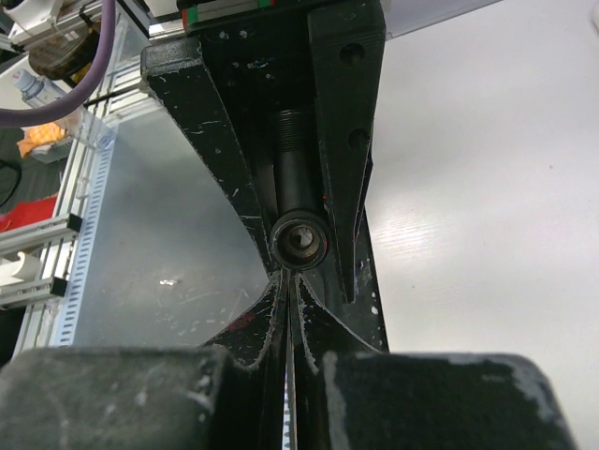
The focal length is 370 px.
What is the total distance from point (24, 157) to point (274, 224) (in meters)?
2.712

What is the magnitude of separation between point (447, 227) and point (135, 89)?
70.8 cm

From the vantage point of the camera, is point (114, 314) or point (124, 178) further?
point (124, 178)

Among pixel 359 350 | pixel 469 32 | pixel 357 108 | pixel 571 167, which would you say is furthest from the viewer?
pixel 469 32

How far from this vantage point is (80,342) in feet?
1.820

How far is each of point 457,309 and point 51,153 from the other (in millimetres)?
2502

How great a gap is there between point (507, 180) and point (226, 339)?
44.9cm

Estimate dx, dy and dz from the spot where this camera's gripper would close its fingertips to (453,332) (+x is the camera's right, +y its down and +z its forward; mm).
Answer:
(168, 91, 239)

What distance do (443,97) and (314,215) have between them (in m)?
0.456

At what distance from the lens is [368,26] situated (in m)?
0.103

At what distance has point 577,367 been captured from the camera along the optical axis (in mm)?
340

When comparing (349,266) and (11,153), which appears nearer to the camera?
(349,266)

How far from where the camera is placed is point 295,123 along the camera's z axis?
14.7cm

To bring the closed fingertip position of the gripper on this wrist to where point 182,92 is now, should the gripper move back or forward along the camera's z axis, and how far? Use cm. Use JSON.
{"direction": "back", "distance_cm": 3.4}

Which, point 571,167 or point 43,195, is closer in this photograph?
point 571,167

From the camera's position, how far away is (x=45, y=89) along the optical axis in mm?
616

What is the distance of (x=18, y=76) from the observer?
0.587 m

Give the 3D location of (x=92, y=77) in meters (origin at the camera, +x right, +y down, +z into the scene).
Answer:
(-0.100, -0.073, 0.176)

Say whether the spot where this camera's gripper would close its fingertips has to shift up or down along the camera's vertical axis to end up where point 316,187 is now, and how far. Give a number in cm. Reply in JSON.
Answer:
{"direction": "up", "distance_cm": 3.7}

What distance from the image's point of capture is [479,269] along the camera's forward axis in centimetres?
40.4

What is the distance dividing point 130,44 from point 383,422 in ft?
3.423

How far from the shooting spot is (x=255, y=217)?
0.496 feet

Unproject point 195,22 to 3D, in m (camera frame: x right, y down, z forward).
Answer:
(-0.032, -0.063, 0.111)

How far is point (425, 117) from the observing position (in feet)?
1.673

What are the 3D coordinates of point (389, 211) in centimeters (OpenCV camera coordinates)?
(11.6, -2.1, 47.1)

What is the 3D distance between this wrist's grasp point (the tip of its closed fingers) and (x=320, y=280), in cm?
31.6

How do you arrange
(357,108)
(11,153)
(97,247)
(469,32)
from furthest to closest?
(11,153) > (97,247) > (469,32) > (357,108)
